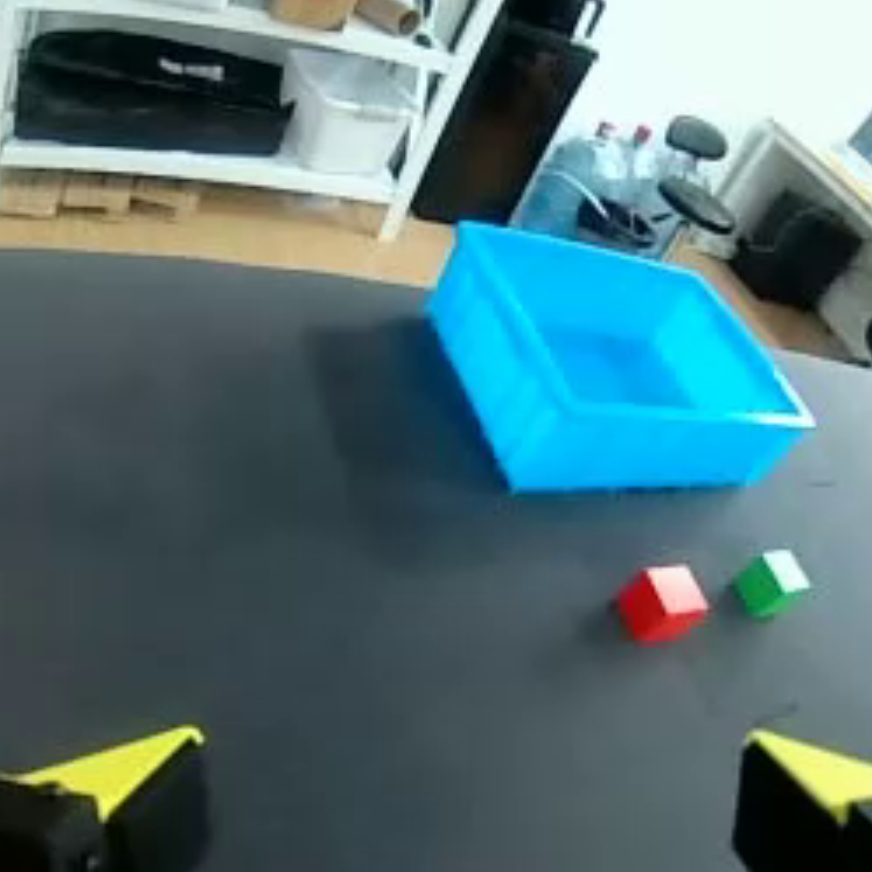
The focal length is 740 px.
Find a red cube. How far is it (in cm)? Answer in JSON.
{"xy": [660, 604], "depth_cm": 36.0}
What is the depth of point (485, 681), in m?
0.315
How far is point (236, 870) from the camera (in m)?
0.217
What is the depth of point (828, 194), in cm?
277.4
